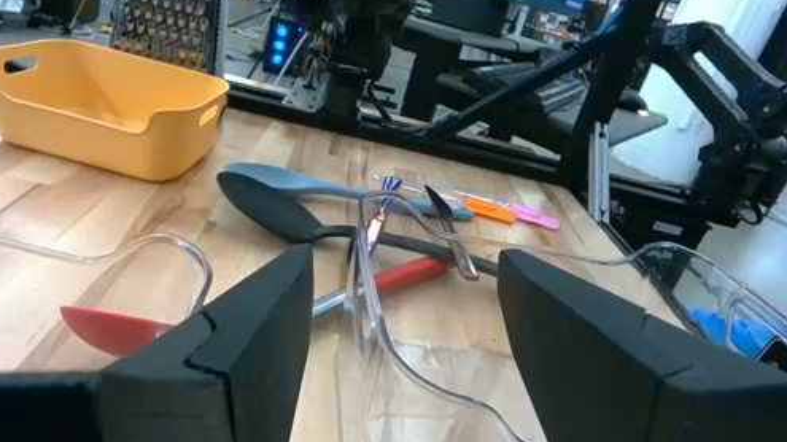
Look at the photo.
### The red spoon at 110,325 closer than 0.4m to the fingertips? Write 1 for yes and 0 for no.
1

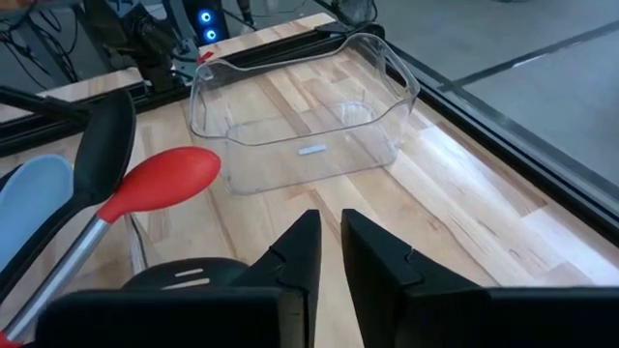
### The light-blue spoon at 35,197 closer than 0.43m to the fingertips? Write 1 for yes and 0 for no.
1

